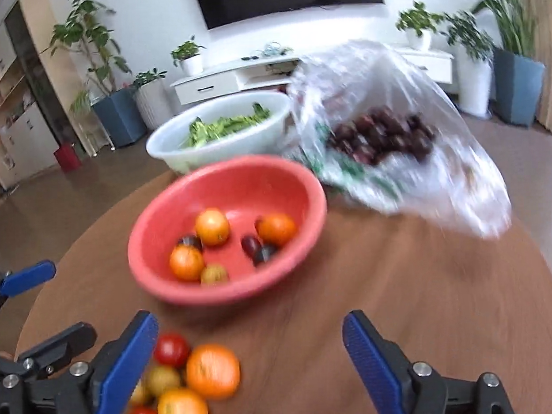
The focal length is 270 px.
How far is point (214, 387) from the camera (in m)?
0.172
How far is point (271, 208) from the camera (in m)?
0.313
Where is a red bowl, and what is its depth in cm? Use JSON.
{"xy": [249, 186], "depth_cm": 32.2}
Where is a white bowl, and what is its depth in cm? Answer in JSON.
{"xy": [262, 138], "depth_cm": 33.7}
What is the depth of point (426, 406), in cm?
5.2
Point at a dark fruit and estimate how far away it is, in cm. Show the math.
Pixel: (266, 252)
Opposite edges: (254, 264), (273, 246)
Size in the image = √((273 − 254)² + (264 − 246)²) = 26 px
Real size ≈ 2.5 cm
Depth = focal length × real size ÷ size in the image = 270 × 2.5 ÷ 26 = 26.0 cm
